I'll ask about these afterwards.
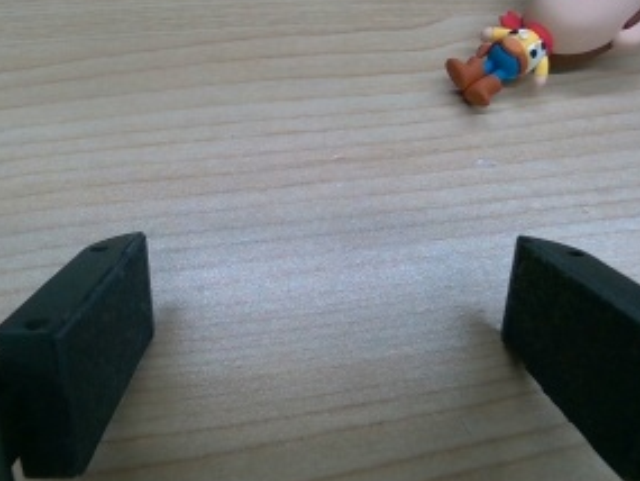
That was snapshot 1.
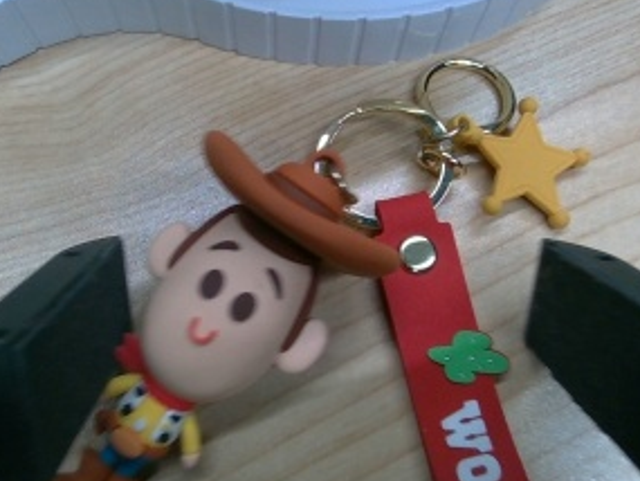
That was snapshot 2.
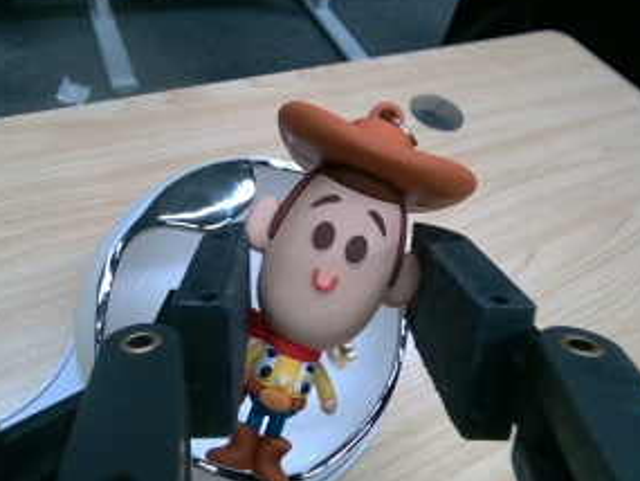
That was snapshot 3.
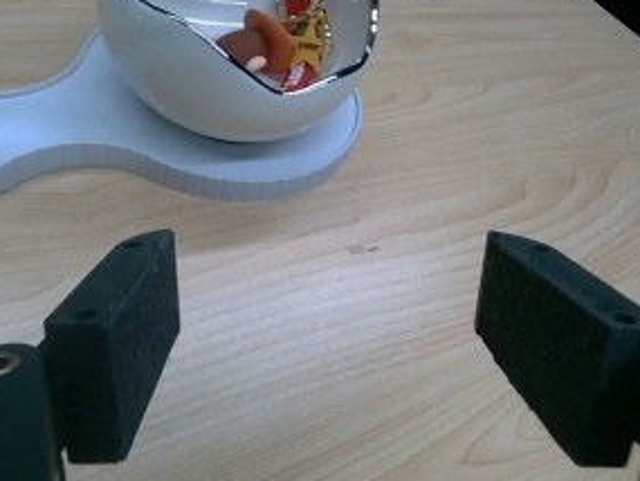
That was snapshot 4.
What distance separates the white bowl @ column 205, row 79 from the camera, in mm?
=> 195
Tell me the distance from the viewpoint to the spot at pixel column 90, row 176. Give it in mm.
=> 236
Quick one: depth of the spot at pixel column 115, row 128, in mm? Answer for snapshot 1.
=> 125
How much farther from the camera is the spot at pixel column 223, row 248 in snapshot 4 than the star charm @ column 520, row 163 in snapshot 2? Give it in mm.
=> 124
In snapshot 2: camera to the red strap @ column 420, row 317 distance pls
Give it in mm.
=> 99
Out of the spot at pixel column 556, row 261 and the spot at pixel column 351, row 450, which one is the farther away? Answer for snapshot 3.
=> spot at pixel column 556, row 261
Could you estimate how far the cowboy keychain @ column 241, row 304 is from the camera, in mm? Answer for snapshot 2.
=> 78
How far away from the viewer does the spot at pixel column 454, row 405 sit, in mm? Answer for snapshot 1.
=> 99
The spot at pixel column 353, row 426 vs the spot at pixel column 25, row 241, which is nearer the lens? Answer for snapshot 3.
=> spot at pixel column 353, row 426
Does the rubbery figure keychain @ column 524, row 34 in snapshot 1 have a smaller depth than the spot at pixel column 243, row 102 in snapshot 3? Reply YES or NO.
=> YES
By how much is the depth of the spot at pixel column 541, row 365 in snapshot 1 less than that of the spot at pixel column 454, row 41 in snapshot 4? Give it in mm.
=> 346
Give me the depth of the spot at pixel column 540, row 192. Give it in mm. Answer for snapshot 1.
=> 125
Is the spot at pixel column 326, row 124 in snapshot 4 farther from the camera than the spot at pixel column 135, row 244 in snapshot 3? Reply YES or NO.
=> YES
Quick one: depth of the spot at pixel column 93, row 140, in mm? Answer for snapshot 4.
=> 232
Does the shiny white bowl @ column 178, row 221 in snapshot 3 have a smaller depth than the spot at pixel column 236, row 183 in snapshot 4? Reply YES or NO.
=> YES
